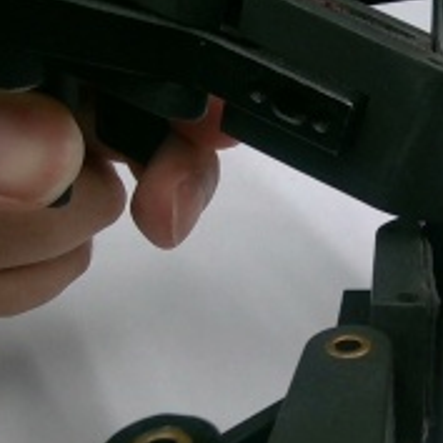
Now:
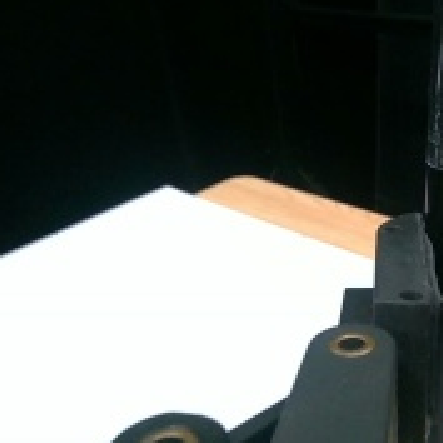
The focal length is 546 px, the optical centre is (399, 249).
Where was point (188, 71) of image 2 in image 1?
out of view
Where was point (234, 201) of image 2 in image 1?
out of view
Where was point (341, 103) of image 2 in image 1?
out of view
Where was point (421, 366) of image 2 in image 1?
on the gripper
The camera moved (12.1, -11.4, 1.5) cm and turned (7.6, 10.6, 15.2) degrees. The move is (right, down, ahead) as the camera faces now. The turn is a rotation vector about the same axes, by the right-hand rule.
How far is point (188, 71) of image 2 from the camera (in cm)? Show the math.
In image 1: out of view, so can't triangulate
Depth by eye ≈ 130.4 cm
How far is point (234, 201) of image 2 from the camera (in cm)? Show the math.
In image 1: out of view, so can't triangulate
Depth by eye ≈ 59.4 cm
